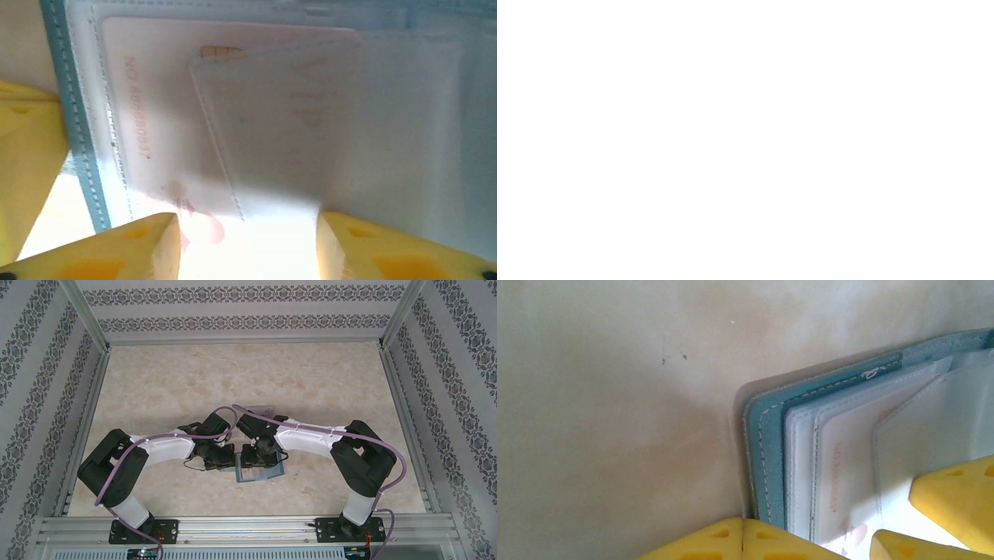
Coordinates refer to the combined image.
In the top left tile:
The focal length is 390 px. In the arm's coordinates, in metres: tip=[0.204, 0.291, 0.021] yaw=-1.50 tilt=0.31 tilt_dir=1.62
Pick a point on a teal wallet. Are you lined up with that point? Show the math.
Teal wallet: at (59, 65)
Spot straight below the gripper: (253, 221)
Error right in the picture ≈ -0.050 m
Error up in the picture ≈ 0.034 m
Picture right, in the arm's axes = (cos(yaw), sin(yaw)) = (cos(-1.50), sin(-1.50)) = (0.071, -0.997)
Picture up, in the arm's axes = (-sin(yaw), cos(yaw)) = (0.997, 0.071)
Move = error right * picture right + error up * picture up = -0.050 * (0.071, -0.997) + 0.034 * (0.997, 0.071) = (0.030, 0.052) m
Target = tip + move = (0.204, 0.291) + (0.030, 0.052) = (0.234, 0.343) m
Distance to move = sqrt(0.030^2 + 0.052^2) = 0.060 m
Lined up (within 0.02 m)? 0.060 >= 0.02, so no
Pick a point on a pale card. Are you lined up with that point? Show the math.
Pale card: at (151, 128)
Spot straight below the gripper: (253, 221)
Error right in the picture ≈ -0.025 m
Error up in the picture ≈ 0.022 m
Picture right, in the arm's axes = (cos(yaw), sin(yaw)) = (cos(-1.50), sin(-1.50)) = (0.071, -0.997)
Picture up, in the arm's axes = (-sin(yaw), cos(yaw)) = (0.997, 0.071)
Move = error right * picture right + error up * picture up = -0.025 * (0.071, -0.997) + 0.022 * (0.997, 0.071) = (0.020, 0.026) m
Target = tip + move = (0.204, 0.291) + (0.020, 0.026) = (0.224, 0.317) m
Distance to move = sqrt(0.020^2 + 0.026^2) = 0.033 m
Lined up (within 0.02 m)? 0.033 >= 0.02, so no
